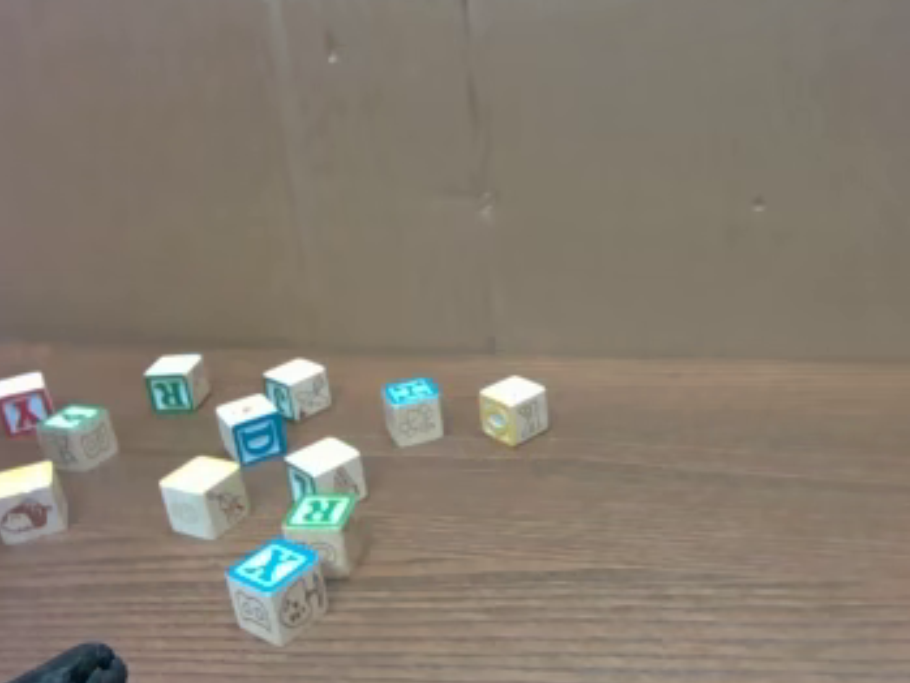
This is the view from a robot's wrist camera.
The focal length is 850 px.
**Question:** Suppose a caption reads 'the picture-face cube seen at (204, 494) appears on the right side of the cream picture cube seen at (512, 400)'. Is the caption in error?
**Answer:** Yes

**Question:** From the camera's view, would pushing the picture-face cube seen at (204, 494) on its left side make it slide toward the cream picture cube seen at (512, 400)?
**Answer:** Yes

